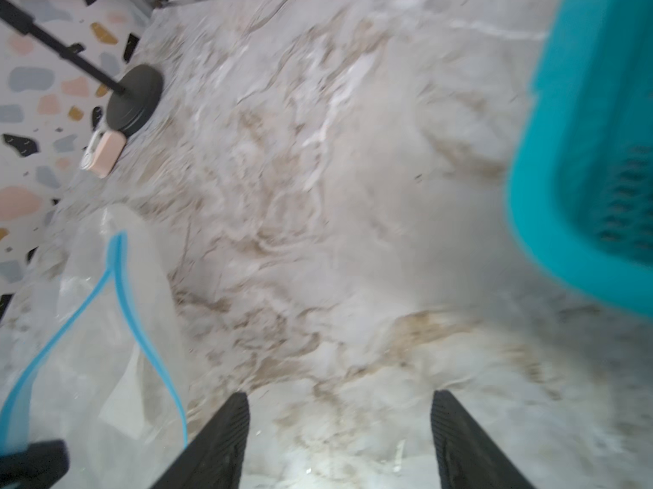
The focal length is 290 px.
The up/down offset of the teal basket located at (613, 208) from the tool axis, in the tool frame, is 0.028 meters up.
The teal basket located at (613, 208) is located 0.190 meters from the end effector's fingertips.
